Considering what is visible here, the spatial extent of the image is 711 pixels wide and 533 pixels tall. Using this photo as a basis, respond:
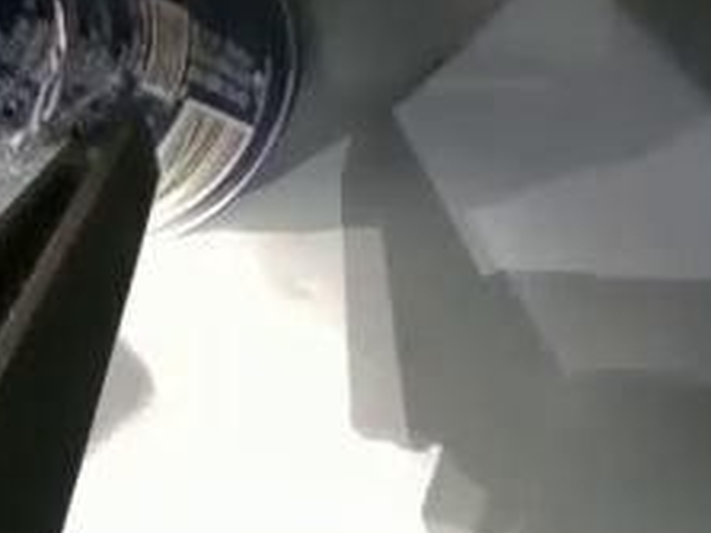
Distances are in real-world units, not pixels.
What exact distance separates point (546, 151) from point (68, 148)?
10.0cm

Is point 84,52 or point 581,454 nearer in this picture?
point 84,52

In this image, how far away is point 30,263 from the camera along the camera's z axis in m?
0.10

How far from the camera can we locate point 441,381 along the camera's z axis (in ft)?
0.63

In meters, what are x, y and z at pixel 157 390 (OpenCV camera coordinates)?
(-0.036, 0.023, 0.201)

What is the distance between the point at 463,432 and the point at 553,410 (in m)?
0.02

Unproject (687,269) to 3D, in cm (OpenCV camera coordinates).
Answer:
(6.1, 0.1, 18.6)

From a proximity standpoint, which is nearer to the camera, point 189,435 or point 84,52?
point 84,52

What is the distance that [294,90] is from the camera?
0.20 meters

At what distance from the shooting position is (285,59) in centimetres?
18.9

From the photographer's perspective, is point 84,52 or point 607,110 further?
point 607,110

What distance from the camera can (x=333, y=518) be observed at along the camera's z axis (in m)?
0.19

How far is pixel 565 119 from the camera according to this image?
0.19m

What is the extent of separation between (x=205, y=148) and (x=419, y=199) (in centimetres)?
4.8

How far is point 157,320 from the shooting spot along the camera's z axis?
20.2cm

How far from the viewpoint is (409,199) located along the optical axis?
196 millimetres

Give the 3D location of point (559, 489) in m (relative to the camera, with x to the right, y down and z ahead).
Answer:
(0.037, 0.040, 0.187)

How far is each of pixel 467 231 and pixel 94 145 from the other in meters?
0.09

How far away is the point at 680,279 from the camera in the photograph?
0.609 feet
